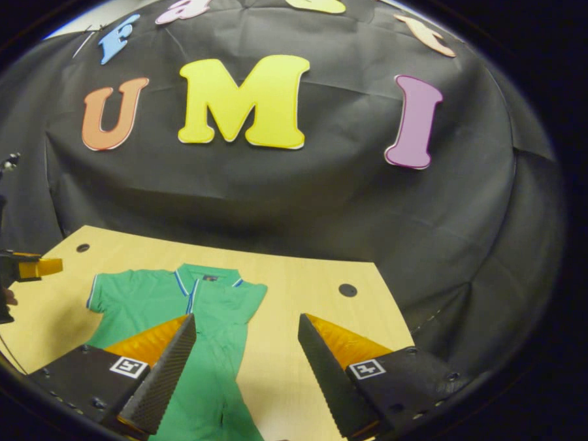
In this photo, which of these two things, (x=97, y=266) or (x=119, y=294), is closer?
(x=119, y=294)

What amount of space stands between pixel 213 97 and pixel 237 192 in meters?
0.313

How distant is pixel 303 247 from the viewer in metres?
0.656

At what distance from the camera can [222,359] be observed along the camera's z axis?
0.887 ft

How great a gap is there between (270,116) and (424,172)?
454 mm

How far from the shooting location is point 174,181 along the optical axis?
53.5 cm

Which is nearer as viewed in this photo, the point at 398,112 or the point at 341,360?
the point at 341,360

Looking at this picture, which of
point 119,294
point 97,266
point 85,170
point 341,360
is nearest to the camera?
point 341,360

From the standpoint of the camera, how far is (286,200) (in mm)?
578

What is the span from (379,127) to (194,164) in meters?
0.511

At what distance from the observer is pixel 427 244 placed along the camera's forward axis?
59.2cm

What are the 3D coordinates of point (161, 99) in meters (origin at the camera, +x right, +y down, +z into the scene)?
(-0.355, -0.413, 0.421)

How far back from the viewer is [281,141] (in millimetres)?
496

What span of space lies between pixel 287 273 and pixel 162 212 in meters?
0.455

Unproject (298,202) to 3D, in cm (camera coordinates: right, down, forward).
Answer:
(1.5, -5.5, 58.1)

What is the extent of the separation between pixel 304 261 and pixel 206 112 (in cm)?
56.7

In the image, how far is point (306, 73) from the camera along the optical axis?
40.7cm

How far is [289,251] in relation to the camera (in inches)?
26.11

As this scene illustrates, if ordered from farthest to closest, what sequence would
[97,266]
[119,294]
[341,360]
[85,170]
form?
[85,170] → [97,266] → [119,294] → [341,360]

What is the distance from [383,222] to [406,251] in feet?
0.479

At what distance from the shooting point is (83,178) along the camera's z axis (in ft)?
1.606

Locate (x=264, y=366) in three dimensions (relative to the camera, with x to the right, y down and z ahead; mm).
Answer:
(-34, 288, 282)

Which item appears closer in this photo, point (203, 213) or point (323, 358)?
point (323, 358)
